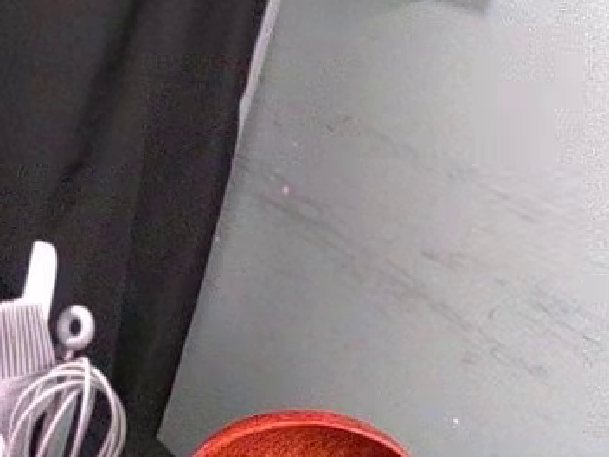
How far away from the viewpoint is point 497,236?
0.721m

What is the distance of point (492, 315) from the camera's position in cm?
72.6

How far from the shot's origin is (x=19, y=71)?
778mm

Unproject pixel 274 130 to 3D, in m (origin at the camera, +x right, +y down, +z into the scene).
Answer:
(-0.041, -0.127, 0.896)

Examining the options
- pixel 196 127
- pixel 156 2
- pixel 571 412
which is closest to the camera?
pixel 571 412

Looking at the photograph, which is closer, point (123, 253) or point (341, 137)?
point (341, 137)

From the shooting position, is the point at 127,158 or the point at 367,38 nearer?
the point at 367,38

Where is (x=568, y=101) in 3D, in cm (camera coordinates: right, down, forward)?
(25.1, -12.1, 67.5)

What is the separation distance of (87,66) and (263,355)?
43.7cm

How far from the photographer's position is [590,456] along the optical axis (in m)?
0.671

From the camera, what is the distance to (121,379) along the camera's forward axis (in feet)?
3.235

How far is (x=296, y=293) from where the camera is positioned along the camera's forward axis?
88.1 cm

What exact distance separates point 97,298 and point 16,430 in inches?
28.32

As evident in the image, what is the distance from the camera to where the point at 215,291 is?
971 mm

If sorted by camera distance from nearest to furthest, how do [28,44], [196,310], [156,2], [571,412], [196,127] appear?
[571,412], [28,44], [156,2], [196,127], [196,310]

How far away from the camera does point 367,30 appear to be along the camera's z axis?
80.6 cm

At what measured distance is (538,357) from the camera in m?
0.699

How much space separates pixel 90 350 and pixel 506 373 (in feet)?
1.889

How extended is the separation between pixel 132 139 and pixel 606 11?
557 millimetres

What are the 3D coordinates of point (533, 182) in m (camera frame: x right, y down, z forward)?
(0.226, -0.045, 0.698)

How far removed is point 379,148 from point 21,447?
590 mm

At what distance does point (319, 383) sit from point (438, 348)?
17.6 cm

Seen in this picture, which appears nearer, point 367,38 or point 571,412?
point 571,412
